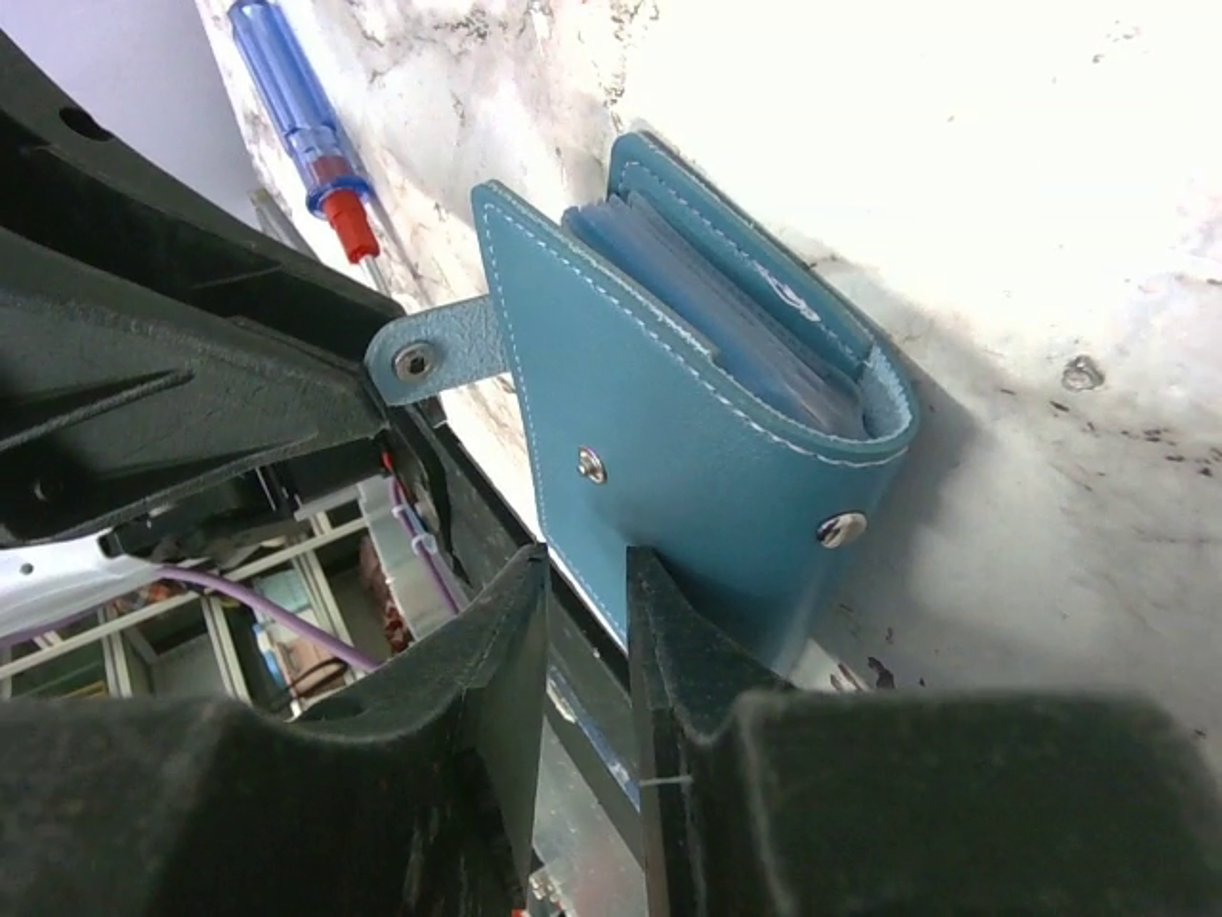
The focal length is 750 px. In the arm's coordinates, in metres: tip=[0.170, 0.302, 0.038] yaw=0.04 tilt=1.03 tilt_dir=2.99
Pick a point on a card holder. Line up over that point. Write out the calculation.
Card holder: at (655, 453)
Spot straight below the gripper: (622, 546)
Error right in the picture ≈ 0.014 m
Error up in the picture ≈ 0.034 m
Picture right, in the arm's axes = (cos(yaw), sin(yaw)) = (cos(0.04), sin(0.04)) = (0.999, 0.040)
Picture up, in the arm's axes = (-sin(yaw), cos(yaw)) = (-0.040, 0.999)
Move = error right × picture right + error up × picture up = 0.014 × (0.999, 0.040) + 0.034 × (-0.040, 0.999) = (0.013, 0.035) m
Goal = tip + move = (0.170, 0.302) + (0.013, 0.035) = (0.183, 0.337) m
Distance to move = √(0.013² + 0.035²) = 0.037 m
Already lined up (within 0.02 m)? 0.037 ≥ 0.02, so no
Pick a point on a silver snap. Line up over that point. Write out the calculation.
Silver snap: at (842, 530)
Spot straight below the gripper: (622, 546)
Error right in the picture ≈ 0.048 m
Error up in the picture ≈ 0.042 m
Picture right, in the arm's axes = (cos(yaw), sin(yaw)) = (cos(0.04), sin(0.04)) = (0.999, 0.040)
Picture up, in the arm's axes = (-sin(yaw), cos(yaw)) = (-0.040, 0.999)
Move = error right × picture right + error up × picture up = 0.048 × (0.999, 0.040) + 0.042 × (-0.040, 0.999) = (0.046, 0.044) m
Goal = tip + move = (0.170, 0.302) + (0.046, 0.044) = (0.216, 0.346) m
Distance to move = √(0.046² + 0.044²) = 0.064 m
Already lined up (within 0.02 m)? 0.064 ≥ 0.02, so no
